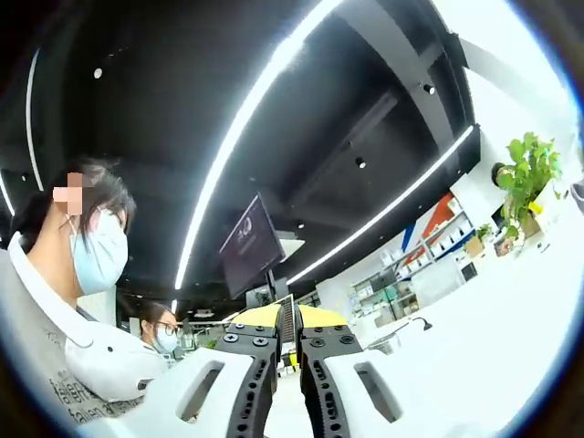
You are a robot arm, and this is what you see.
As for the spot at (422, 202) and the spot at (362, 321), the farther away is the spot at (422, 202).
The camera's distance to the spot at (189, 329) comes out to 376 cm.
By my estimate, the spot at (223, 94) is 181 cm from the camera.
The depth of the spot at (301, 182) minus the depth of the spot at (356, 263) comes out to -276 cm.
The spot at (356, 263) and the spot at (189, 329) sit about 528 cm from each other.
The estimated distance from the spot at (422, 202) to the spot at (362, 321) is 342 cm.
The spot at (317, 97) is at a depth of 206 cm.
